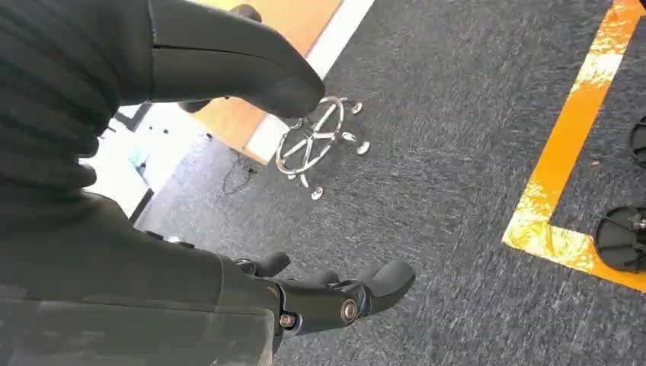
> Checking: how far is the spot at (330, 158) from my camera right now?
About 107.4 centimetres.
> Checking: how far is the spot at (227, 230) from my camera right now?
About 136.7 centimetres.
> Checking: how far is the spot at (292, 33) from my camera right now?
About 135.1 centimetres.
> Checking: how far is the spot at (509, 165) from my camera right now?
About 65.2 centimetres.
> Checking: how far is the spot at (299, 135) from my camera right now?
About 121.6 centimetres.
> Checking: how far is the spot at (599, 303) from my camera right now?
About 46.9 centimetres.
